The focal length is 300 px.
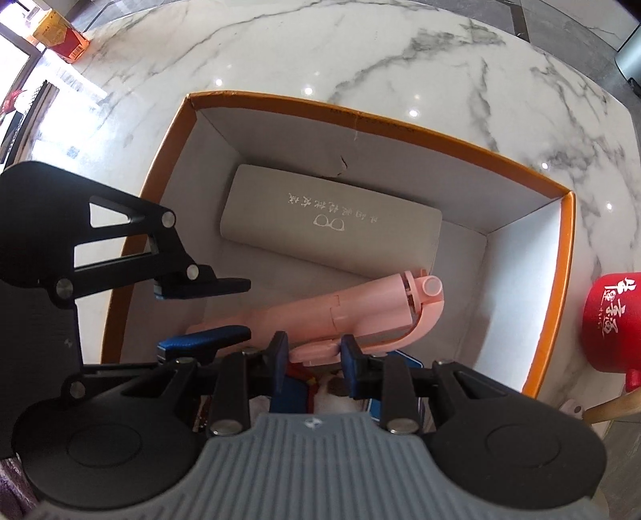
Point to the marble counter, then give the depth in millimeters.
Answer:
(361, 52), 243 millimeters

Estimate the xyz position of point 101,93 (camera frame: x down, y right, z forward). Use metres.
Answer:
(-0.257, -0.311, 0.294)

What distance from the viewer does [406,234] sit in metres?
0.203

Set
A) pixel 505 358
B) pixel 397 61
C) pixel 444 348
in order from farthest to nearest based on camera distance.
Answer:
pixel 397 61, pixel 444 348, pixel 505 358

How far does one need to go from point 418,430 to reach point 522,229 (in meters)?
0.162

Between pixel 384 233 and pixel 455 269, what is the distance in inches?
2.47

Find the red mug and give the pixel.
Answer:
(613, 320)

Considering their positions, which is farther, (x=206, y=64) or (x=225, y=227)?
(x=206, y=64)

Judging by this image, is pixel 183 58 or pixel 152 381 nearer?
pixel 152 381

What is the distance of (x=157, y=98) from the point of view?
272mm

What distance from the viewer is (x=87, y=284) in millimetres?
103

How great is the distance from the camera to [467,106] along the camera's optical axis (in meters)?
0.225

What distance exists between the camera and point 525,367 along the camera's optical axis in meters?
0.118

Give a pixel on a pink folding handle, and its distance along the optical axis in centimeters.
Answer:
(361, 308), 19.9 centimeters

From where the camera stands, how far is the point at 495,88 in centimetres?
22.2

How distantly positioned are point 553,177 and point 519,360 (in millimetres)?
197

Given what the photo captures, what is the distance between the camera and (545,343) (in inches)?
4.22

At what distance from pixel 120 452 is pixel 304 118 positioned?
0.504 ft

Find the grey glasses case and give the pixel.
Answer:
(321, 224)

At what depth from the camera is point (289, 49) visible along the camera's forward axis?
10.00 inches

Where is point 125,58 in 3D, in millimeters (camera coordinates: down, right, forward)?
(-318, -287, 296)
